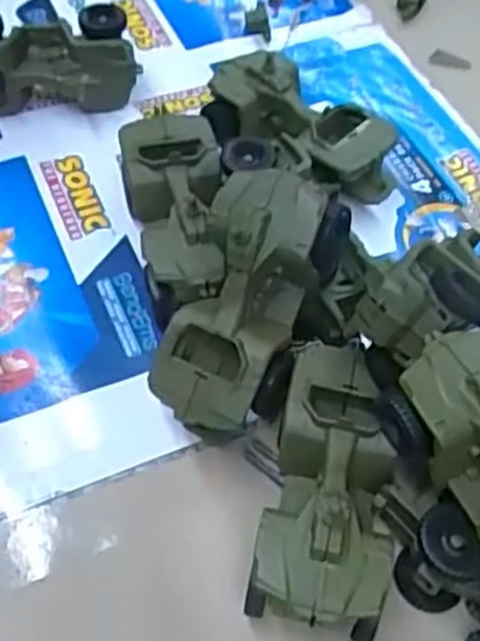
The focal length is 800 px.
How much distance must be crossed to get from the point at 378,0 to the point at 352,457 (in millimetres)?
597

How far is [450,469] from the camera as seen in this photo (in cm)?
46.2

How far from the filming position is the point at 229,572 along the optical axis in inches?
21.05

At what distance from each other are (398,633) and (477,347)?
0.190 meters

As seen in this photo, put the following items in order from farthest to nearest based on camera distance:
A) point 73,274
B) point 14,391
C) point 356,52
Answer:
point 356,52 > point 73,274 > point 14,391

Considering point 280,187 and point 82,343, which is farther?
point 82,343

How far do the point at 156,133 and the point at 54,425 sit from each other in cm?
25.3

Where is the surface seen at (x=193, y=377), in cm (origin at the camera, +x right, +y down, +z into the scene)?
(-3.1, 3.8, 53.8)

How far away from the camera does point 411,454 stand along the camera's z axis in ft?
1.592

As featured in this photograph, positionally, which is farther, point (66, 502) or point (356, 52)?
point (356, 52)

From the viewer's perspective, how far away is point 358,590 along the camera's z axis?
0.458 meters

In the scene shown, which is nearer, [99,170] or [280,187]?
[280,187]

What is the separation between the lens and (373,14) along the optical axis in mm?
881

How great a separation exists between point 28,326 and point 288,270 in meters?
0.216

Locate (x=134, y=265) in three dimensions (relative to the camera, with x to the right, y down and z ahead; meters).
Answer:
(-0.087, -0.045, 0.658)

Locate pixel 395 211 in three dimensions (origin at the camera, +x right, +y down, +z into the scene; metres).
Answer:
(0.140, -0.098, 0.714)

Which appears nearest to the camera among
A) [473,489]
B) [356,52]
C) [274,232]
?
[473,489]

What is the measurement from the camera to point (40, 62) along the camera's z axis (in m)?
0.738

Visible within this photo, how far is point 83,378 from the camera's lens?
1.975 feet

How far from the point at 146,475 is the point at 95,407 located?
0.066 meters

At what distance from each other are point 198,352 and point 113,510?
12.2cm

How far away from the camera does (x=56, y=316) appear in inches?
24.77

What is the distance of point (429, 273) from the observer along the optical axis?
1.660 feet
